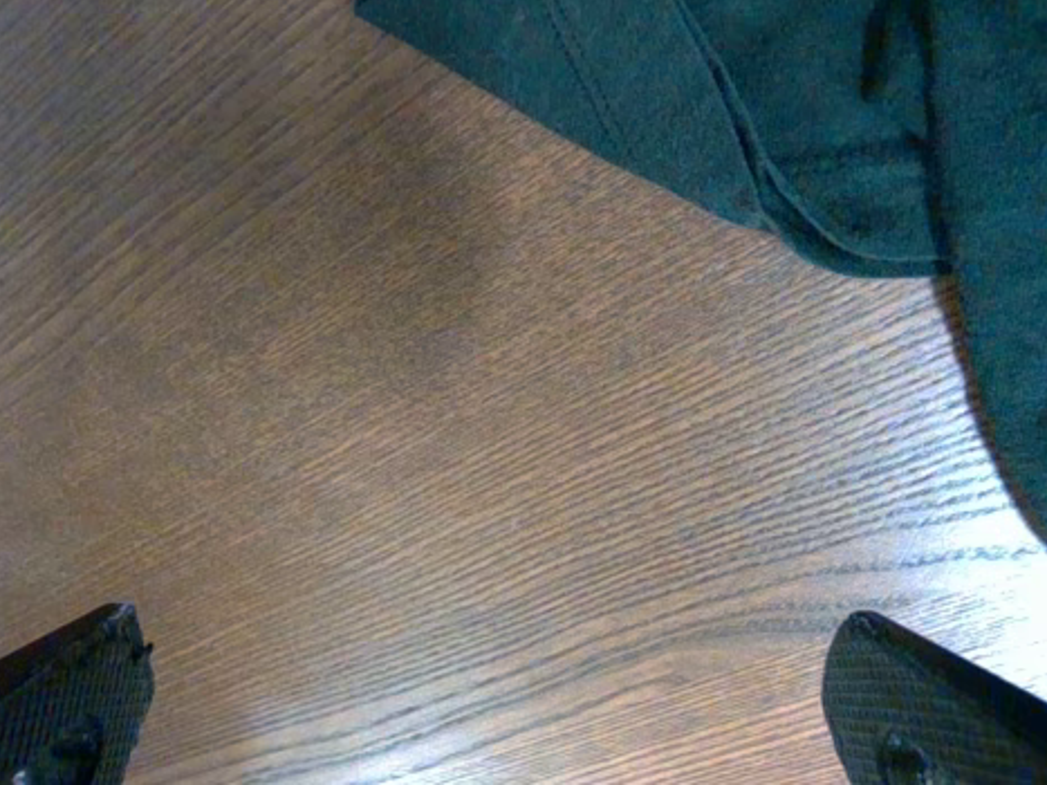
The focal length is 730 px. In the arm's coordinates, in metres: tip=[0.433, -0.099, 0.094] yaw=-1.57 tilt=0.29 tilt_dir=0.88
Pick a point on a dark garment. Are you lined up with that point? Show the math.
Dark garment: pixel (944, 124)
Where the gripper would land: (577, 422)
Error right in the picture: about 0.074 m
Error up in the picture: about 0.072 m
Picture right, in the arm's axes = (cos(yaw), sin(yaw)) = (cos(-1.57), sin(-1.57)) = (0.001, -1.000)
Picture up, in the arm's axes = (-sin(yaw), cos(yaw)) = (1.000, 0.001)
Move = error right * picture right + error up * picture up = 0.074 * (0.001, -1.000) + 0.072 * (1.000, 0.001) = (0.072, -0.074) m
New position = tip + move = (0.433, -0.099) + (0.072, -0.074) = (0.505, -0.173) m
Distance to move = sqrt(0.072^2 + (-0.074)^2) = 0.103 m
Lined up (within 0.02 m)? 0.103 >= 0.02, so no
